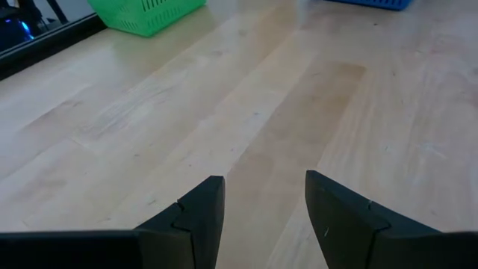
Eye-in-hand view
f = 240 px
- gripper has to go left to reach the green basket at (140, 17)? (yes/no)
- Yes.
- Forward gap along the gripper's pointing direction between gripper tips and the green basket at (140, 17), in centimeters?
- 21.5 centimeters.
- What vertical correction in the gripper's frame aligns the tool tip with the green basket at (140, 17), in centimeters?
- 9.1 centimeters up.
